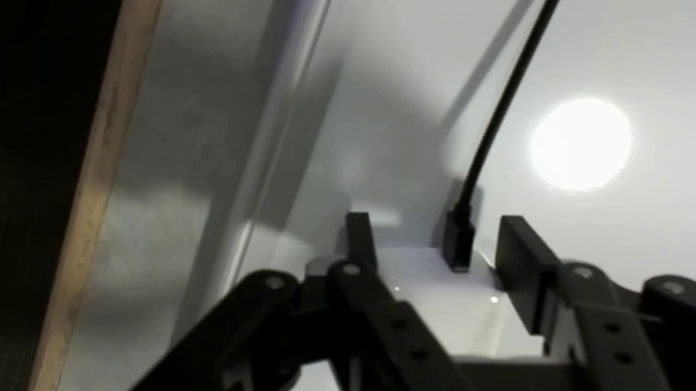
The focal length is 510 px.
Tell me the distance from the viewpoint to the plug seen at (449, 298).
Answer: 6.2 inches
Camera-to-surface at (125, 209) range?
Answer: 7.2 inches
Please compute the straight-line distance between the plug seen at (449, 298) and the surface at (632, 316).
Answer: 2.4 inches
